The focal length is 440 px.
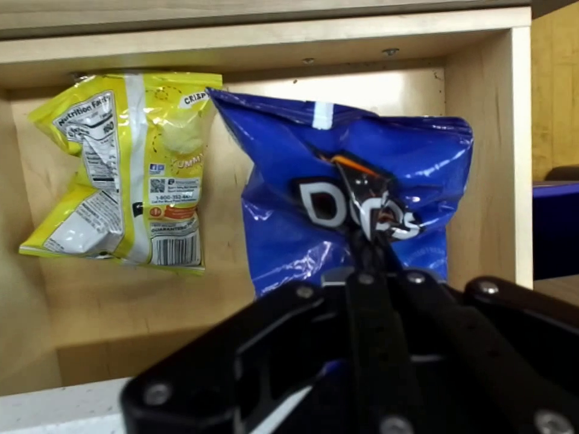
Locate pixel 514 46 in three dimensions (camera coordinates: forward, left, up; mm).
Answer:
(275, -139, 106)

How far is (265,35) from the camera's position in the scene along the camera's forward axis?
266 mm

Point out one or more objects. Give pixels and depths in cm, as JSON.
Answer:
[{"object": "blue snack bag", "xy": [343, 181], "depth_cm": 15.4}, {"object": "pulled-out drawer", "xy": [521, 150], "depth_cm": 28.8}]

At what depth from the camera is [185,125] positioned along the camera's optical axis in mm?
297

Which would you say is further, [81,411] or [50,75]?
[50,75]

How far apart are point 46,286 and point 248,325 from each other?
30.1 cm

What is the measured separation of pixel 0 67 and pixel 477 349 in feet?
0.953

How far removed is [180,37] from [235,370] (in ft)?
0.726

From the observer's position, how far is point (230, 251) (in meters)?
0.360

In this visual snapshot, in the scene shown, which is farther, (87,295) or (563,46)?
(563,46)

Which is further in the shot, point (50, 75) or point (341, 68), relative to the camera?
point (341, 68)

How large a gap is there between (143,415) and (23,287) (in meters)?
0.287

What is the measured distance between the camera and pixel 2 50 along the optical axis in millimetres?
246

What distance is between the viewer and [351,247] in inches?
6.10

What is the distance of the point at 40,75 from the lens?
11.37 inches

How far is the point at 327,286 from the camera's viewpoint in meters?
0.136

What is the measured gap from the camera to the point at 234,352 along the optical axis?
0.097 meters

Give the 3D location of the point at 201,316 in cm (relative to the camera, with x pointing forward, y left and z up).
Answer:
(36.4, 7.3, -8.2)
